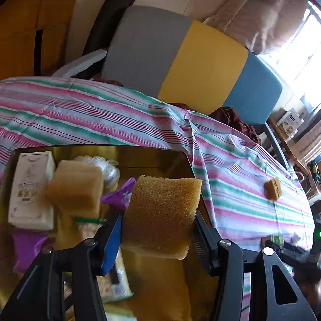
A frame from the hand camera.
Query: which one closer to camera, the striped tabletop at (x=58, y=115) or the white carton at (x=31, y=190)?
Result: white carton
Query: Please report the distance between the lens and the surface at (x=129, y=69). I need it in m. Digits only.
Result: 0.751
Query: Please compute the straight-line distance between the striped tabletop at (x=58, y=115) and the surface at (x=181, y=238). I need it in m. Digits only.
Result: 0.331
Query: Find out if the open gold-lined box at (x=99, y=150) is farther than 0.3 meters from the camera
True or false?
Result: false
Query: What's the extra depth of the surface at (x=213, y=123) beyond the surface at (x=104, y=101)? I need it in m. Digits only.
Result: 0.156
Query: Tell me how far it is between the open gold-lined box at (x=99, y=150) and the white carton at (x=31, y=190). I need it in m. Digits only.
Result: 0.110
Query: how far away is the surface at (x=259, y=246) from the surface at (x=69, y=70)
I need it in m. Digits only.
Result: 0.821
